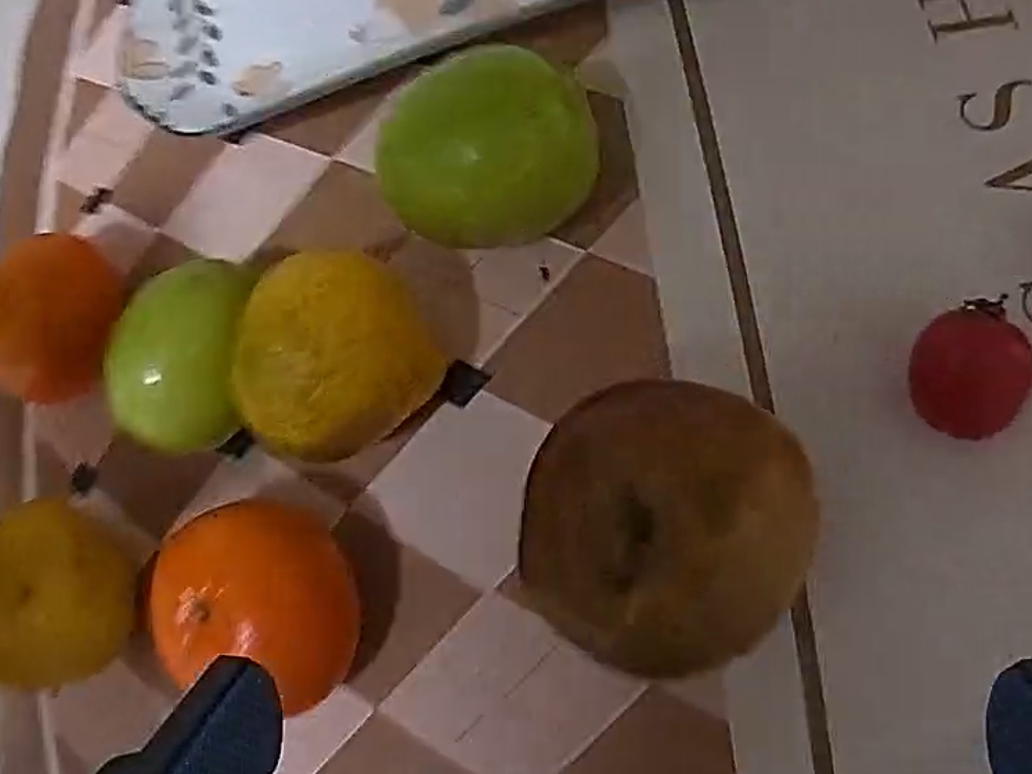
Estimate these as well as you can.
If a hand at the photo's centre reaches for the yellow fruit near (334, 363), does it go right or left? Left.
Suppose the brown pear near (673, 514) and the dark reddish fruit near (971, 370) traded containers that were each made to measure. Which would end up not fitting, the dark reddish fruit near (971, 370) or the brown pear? The brown pear.
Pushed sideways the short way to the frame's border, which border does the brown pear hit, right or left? Right.
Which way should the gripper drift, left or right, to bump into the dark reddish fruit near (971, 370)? Right.
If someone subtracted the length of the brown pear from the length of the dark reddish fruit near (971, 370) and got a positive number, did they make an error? Yes.
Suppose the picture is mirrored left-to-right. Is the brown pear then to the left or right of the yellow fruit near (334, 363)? Left.
